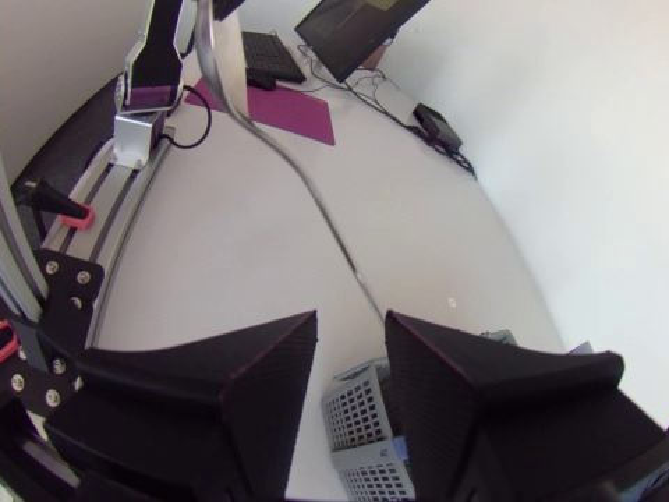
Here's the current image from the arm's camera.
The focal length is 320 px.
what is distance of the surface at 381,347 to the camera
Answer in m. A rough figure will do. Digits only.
0.40
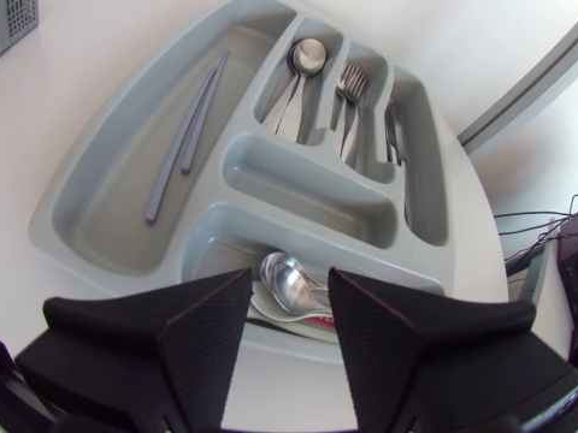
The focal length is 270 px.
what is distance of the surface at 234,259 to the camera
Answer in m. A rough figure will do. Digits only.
0.17
